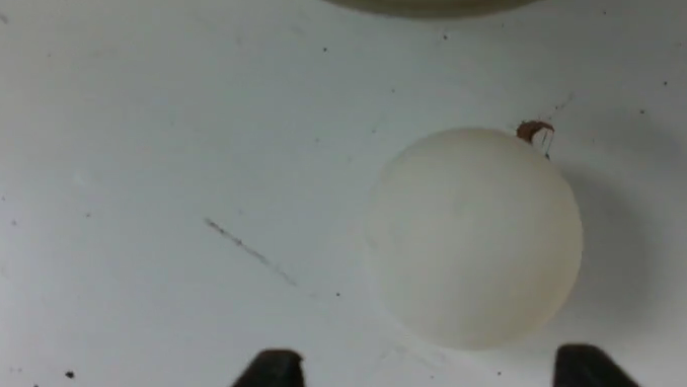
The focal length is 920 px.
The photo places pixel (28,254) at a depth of 19.5 cm.
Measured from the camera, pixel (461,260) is 15.2 cm away.
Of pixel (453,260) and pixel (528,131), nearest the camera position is pixel (453,260).
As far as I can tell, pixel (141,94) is 20.1 cm from the camera.
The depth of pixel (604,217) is 18.9 cm.
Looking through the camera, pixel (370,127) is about 19.7 cm away.
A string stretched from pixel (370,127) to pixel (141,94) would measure 5.0 cm.
